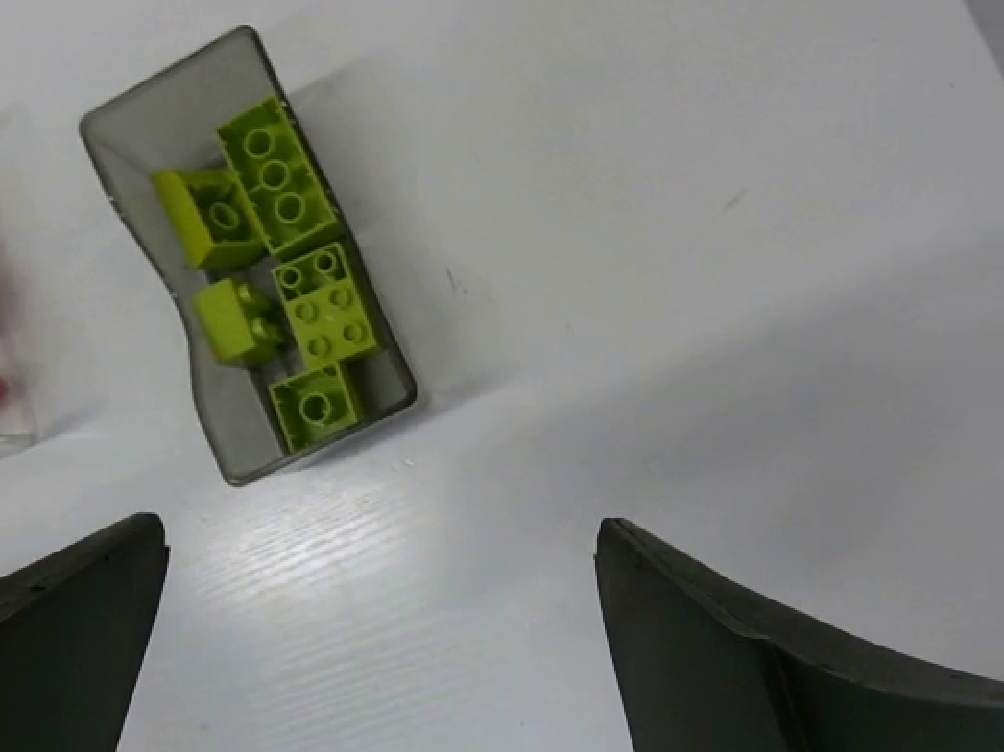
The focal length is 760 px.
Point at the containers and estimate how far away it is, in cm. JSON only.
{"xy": [131, 139], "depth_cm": 30.6}
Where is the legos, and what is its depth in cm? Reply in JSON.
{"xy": [279, 167], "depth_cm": 32.4}
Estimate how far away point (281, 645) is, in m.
0.342
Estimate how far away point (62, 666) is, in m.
0.107
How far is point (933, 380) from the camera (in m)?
0.300
